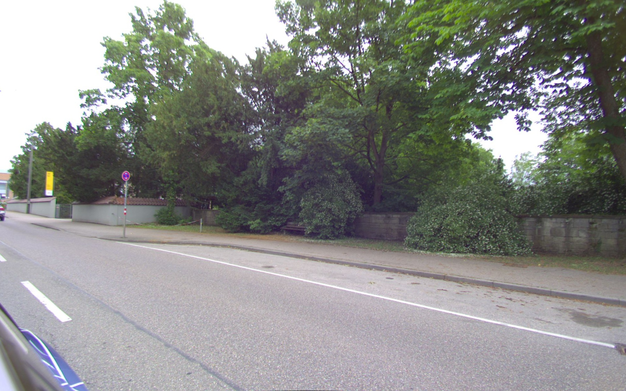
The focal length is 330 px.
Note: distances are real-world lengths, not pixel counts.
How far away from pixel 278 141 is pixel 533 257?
10.8 metres

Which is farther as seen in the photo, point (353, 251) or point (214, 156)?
point (214, 156)

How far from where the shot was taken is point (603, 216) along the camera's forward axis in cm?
1047

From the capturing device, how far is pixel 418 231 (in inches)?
458

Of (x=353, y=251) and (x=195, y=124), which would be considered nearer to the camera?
(x=353, y=251)

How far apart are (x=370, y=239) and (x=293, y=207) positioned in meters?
4.27

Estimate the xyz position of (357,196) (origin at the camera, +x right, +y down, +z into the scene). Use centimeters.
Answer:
(231, 11, 1515)

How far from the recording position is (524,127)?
11.6 metres

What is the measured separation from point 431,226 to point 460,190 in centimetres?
151

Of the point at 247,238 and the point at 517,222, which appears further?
the point at 247,238

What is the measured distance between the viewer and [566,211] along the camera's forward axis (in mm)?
11633

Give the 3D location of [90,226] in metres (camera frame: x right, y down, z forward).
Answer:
(-14.69, 2.14, 21.98)

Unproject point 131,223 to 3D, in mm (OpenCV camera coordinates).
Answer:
(-12803, 2030, 23524)

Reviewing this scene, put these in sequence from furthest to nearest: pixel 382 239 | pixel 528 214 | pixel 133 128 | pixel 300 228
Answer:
pixel 133 128 > pixel 300 228 > pixel 382 239 > pixel 528 214

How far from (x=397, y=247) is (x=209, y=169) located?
10019 mm

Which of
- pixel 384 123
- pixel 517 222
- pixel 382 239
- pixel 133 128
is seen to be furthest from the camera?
pixel 133 128

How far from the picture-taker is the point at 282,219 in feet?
57.2

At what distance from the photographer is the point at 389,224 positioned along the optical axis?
15.4 metres

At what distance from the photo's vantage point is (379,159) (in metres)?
16.7

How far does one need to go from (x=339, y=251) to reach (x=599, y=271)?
705cm

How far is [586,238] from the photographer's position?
10.8m

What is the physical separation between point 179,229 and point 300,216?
10482 millimetres

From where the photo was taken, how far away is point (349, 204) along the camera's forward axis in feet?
49.2
